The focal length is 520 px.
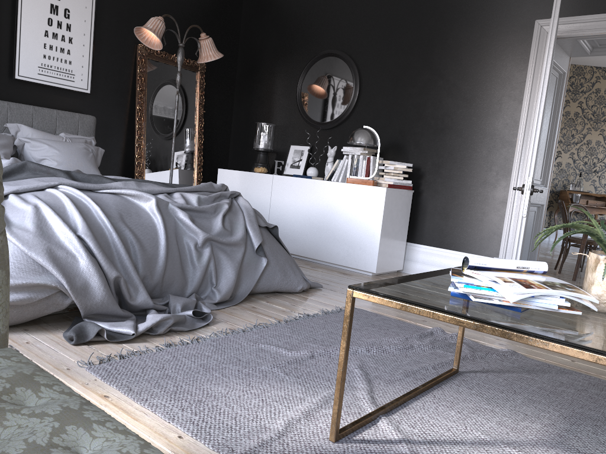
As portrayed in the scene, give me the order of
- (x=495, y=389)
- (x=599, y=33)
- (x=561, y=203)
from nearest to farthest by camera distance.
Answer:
1. (x=495, y=389)
2. (x=599, y=33)
3. (x=561, y=203)

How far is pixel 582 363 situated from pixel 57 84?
5.22 m

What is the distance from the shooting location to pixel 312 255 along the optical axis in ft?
18.4

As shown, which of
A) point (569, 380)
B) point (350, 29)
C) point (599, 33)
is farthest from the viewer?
point (350, 29)

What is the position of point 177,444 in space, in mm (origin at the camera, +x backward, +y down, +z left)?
(-1717, 679, 412)

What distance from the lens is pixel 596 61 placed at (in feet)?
35.7

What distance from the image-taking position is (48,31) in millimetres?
5162

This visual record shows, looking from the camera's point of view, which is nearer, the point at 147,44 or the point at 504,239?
the point at 504,239

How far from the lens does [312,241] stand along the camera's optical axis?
5.60m

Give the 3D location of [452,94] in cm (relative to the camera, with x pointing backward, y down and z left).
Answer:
(-527, -144, -150)

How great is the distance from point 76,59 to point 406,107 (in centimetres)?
347

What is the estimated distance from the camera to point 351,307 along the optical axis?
69.8 inches

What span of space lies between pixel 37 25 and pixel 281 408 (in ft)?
15.6

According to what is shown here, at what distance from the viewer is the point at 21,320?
8.59ft

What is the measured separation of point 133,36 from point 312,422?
5315mm

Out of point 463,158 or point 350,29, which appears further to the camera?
point 350,29

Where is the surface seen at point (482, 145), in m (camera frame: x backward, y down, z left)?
(-5.10, -0.89, -1.74)

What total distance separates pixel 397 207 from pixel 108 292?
3.24 m

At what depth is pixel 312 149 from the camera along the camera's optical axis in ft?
21.0

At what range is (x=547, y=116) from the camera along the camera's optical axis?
510cm

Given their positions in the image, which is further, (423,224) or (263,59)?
(263,59)

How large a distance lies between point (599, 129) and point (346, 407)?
11611mm

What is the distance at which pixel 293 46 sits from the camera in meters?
6.54
